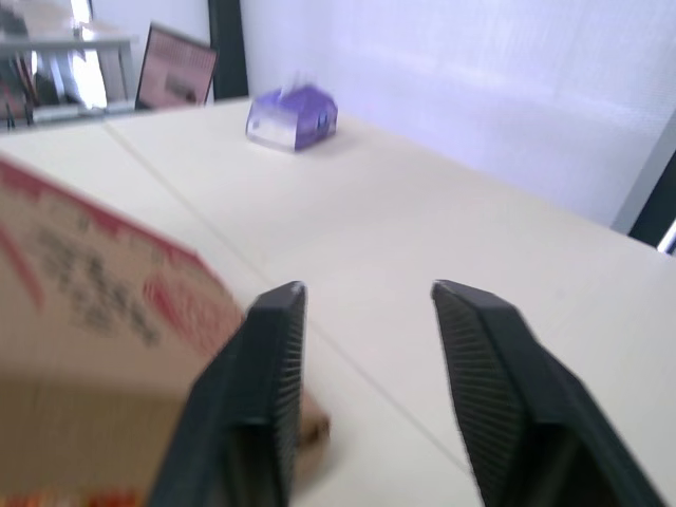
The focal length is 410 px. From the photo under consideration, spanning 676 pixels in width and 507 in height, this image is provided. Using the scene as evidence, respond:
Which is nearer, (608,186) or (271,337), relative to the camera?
(271,337)

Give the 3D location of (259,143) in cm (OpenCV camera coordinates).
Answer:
(-12.3, -17.7, 64.3)

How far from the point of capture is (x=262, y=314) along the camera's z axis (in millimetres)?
75

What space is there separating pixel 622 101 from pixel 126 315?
0.686 m

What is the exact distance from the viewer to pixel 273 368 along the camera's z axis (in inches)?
2.54

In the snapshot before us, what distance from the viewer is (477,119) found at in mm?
742

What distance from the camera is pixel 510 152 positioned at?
2.362 feet

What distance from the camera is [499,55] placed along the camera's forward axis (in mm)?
678

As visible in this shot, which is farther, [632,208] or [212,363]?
[632,208]

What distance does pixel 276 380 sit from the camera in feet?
0.207

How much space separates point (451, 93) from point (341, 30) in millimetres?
304

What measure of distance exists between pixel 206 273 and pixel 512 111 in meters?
0.605

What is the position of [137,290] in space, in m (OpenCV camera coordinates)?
(-0.092, 0.016, 0.189)

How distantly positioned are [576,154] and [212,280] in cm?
60.4

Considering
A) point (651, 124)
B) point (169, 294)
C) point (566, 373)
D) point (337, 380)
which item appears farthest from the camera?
point (651, 124)

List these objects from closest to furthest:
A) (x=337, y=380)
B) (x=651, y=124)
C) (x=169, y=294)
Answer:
1. (x=169, y=294)
2. (x=337, y=380)
3. (x=651, y=124)

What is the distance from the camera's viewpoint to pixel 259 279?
37.2 centimetres

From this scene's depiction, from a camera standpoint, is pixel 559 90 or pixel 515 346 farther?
pixel 559 90

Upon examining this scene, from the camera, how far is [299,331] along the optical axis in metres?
0.083

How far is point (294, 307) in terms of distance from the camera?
0.265 ft

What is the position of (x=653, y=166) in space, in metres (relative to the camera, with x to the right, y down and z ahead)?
(0.445, -0.128, 0.578)

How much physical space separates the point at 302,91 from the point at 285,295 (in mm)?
582

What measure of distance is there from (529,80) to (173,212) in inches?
22.76
